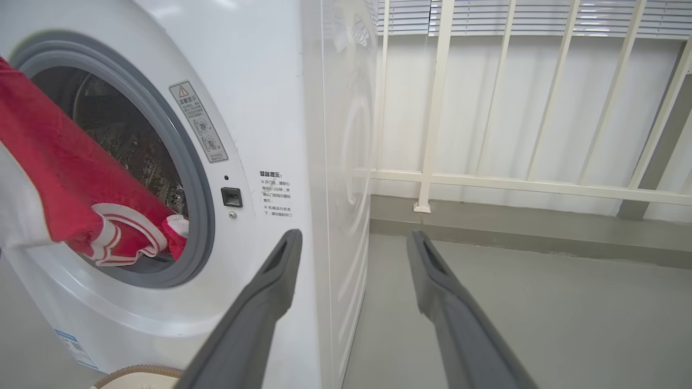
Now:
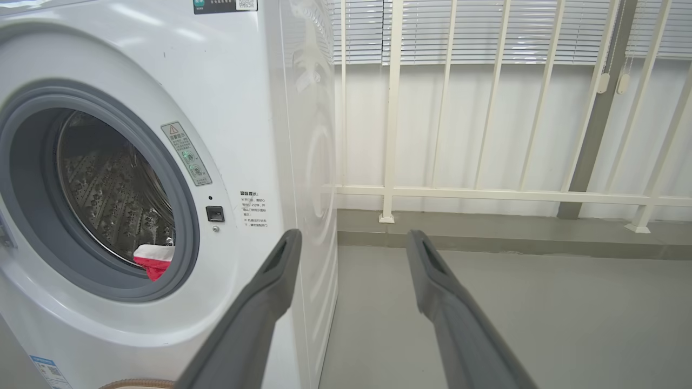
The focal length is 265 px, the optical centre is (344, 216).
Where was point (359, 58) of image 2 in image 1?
[403, 28]
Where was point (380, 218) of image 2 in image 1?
[415, 207]
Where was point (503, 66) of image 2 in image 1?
[573, 38]
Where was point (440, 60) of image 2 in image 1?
[497, 30]
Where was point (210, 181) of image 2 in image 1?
[225, 157]
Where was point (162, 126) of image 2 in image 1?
[170, 87]
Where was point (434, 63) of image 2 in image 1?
[490, 34]
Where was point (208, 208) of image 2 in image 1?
[224, 190]
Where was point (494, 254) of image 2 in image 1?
[543, 254]
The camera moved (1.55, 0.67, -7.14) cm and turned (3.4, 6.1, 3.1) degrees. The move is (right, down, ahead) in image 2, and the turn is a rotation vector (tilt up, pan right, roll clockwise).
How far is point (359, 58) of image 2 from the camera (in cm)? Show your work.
In image 1: (403, 28)
Lens distortion: small
Without the rotation = (403, 28) rotated by (-3.4, -6.1, -3.1) degrees = (363, 51)
Disparity in y = 51 - 58 = -7 px, too small to triangulate
Depth by eye ≈ 118.5 cm
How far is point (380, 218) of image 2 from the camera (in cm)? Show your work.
In image 1: (415, 207)
Lens distortion: small
Without the rotation = (415, 207) rotated by (-3.4, -6.1, -3.1) degrees = (385, 220)
Disparity in x = 385 - 380 = 5 px, too small to triangulate
Depth by eye ≈ 131.0 cm
